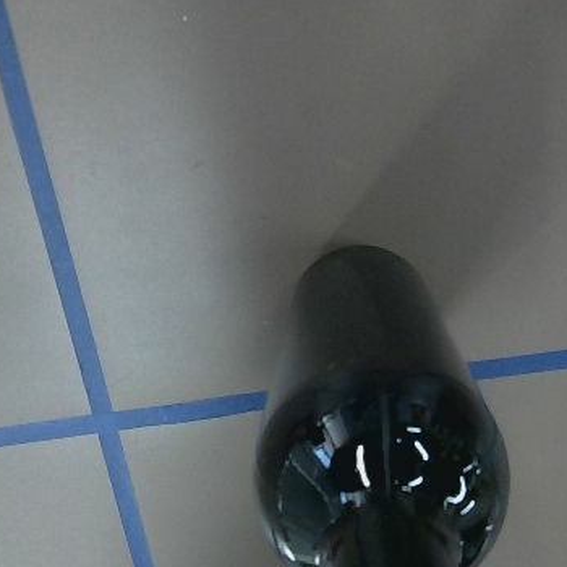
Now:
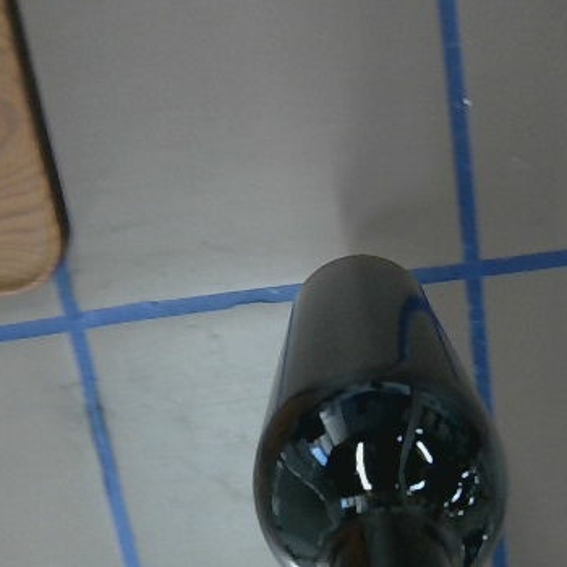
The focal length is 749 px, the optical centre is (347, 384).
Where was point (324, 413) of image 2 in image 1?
moved
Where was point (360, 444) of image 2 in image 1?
moved
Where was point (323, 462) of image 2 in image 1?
moved
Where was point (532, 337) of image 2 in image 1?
out of view
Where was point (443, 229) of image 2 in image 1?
out of view
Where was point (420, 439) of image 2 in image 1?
moved
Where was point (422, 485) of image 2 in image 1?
moved
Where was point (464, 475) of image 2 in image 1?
moved
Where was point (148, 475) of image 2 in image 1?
out of view
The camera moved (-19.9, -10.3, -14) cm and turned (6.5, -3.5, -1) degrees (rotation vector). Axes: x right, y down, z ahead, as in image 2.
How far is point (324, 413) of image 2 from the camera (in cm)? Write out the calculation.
Same point in image 1: it moved, so can't triangulate
Estimated depth: about 19.3 cm
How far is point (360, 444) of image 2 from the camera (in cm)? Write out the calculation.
Same point in image 1: it moved, so can't triangulate
Estimated depth: about 18.8 cm
